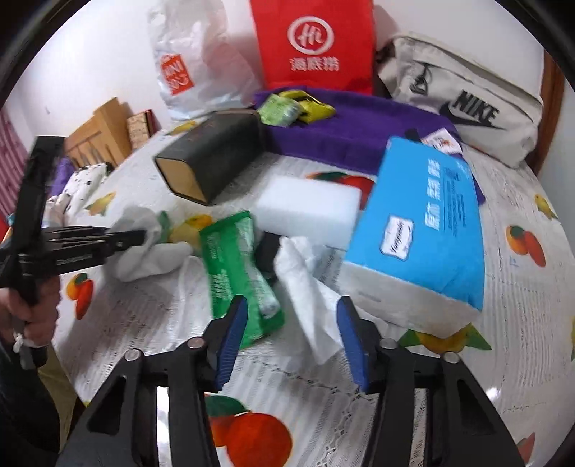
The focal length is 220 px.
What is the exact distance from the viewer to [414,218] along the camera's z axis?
11.5 centimetres

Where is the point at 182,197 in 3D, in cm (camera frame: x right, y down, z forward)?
(-13.6, -5.8, 24.7)

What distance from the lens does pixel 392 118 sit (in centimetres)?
31.8

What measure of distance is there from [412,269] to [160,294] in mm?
192

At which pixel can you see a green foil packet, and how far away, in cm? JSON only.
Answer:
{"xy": [237, 272], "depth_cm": 15.9}

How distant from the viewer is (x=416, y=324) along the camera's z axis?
12.3 cm

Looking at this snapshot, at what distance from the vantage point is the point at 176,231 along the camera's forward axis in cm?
21.3

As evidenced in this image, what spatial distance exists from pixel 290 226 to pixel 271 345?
0.300 ft

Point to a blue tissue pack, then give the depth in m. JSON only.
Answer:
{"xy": [421, 230], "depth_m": 0.110}

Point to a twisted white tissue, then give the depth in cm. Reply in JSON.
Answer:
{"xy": [308, 287], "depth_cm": 13.5}

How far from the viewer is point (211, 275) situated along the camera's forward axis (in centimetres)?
16.5

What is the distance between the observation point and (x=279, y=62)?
34.1cm

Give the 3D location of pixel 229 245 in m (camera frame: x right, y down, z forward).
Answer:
(-0.051, 0.001, 0.175)

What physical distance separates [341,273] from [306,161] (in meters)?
0.182

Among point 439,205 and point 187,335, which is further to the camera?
point 187,335

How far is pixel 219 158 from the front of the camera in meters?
0.213

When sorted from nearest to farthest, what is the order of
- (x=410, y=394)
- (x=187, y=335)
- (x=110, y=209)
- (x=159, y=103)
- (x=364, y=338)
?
(x=410, y=394), (x=364, y=338), (x=187, y=335), (x=110, y=209), (x=159, y=103)

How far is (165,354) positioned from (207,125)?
25.1 centimetres

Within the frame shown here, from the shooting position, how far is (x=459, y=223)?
0.109 metres

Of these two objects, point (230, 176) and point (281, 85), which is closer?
point (230, 176)
